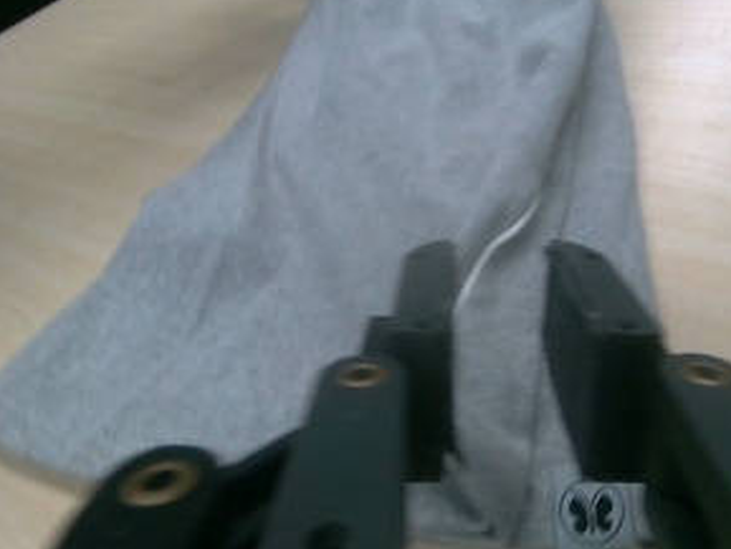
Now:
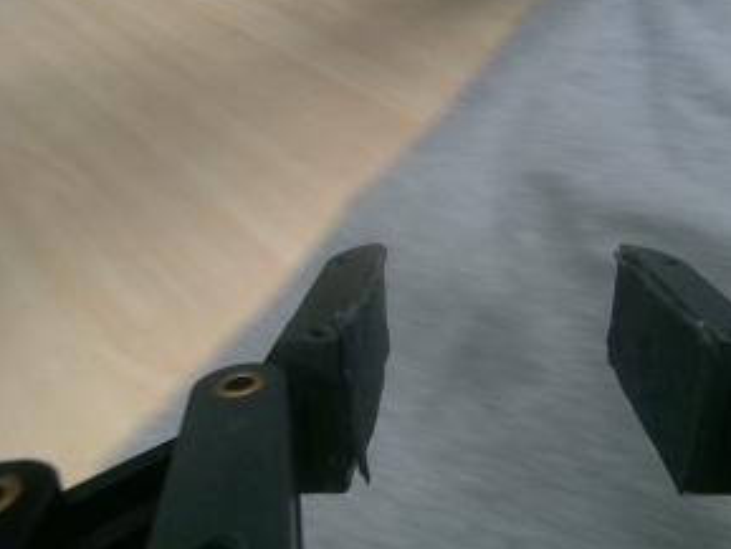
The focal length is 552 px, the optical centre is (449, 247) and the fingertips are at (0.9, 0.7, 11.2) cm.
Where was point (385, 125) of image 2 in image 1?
[169, 156]
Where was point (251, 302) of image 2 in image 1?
[74, 293]
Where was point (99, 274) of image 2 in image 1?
out of view
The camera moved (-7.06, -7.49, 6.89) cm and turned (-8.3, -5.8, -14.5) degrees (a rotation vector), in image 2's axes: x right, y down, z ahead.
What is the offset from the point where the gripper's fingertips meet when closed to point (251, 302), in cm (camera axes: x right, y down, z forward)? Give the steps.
Match in image 1: (74, 293)
Lens distortion: small
With the camera's turn undone = (74, 293) rotated by (8.3, 5.8, 14.5) degrees = (157, 129)
Disparity in y = 129 − 302 = -173 px
Pixels from centre = 129 − 247 = -118 px
Depth = (focal length × move down − pixels from centre × move ahead) / disparity = (552 × (-7.49) − (-118) × 6.89) / (-173) = (-4134.48 − (-813.02)) / (-173) = -3321.46 / (-173) = 19.2 cm
Right of the camera = (x − centre x) × depth / focal length = (251 − 449) × 19.2 / 552 = -6.9 cm
Down from the camera = (y − centre y) × depth / focal length = (302 − 247) × 19.2 / 552 = 1.9 cm
Offset = (right, down, depth) − fingertips = (-6.9, 1.9, 19.2) − (0.9, 0.7, 11.2) = (-7.8, 1.2, 8.0) cm
Is that point where the fingertips would close? no
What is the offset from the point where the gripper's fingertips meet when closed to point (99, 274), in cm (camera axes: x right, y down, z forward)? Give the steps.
Match in image 1: out of view, so can't triangulate
Depth ≈ 21.0 cm
Right of the camera = (x − centre x) × depth / focal length = (99 − 449) × 21.0 / 552 = -13.3 cm
Down from the camera = (y − centre y) × depth / focal length = (274 − 247) × 21.0 / 552 = 1.0 cm
Offset = (right, down, depth) − fingertips = (-13.3, 1.0, 21.0) − (0.9, 0.7, 11.2) = (-14.2, 0.3, 9.8) cm
Is that point where the fingertips would close? no
